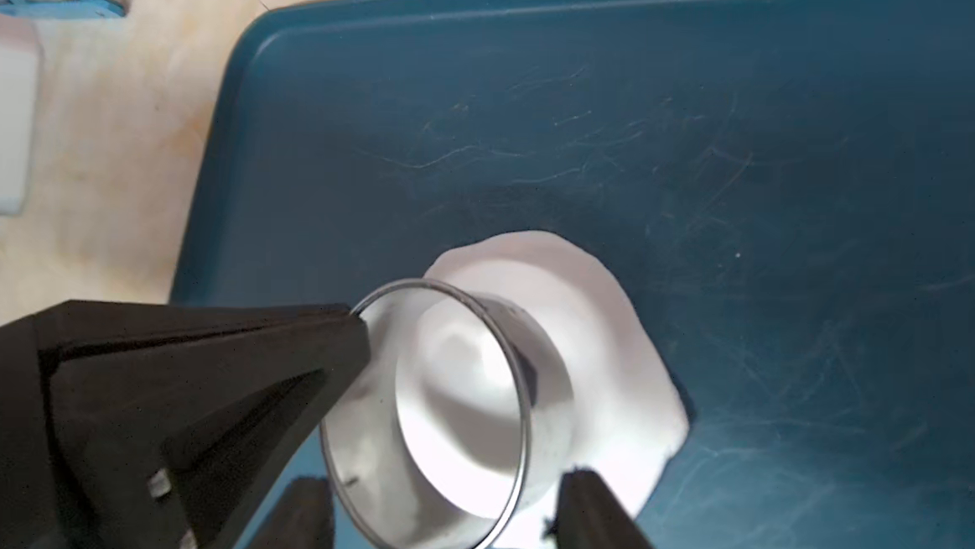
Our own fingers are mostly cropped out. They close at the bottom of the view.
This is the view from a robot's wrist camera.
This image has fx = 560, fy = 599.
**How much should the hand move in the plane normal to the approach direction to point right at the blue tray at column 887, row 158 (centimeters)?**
The gripper should go 12.7 cm to the right and 2.6 cm up.

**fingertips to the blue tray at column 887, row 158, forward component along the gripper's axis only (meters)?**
0.085 m in the pointing direction.

